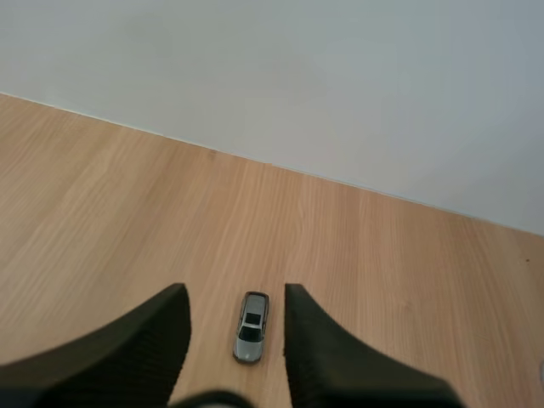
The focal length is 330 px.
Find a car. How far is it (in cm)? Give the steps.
Location: (256, 303)
Edge pixels: (246, 362), (257, 292)
Span in pixels = sqrt((257 - 246)^2 + (362 - 292)^2) = 71 px
Real span: about 6.3 cm
Distance = focal length * real span / span in pixels = 330 * 6.3 / 71 = 29.3 cm
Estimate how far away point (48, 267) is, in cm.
31.8
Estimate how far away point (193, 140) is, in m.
0.46
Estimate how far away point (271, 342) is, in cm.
31.3
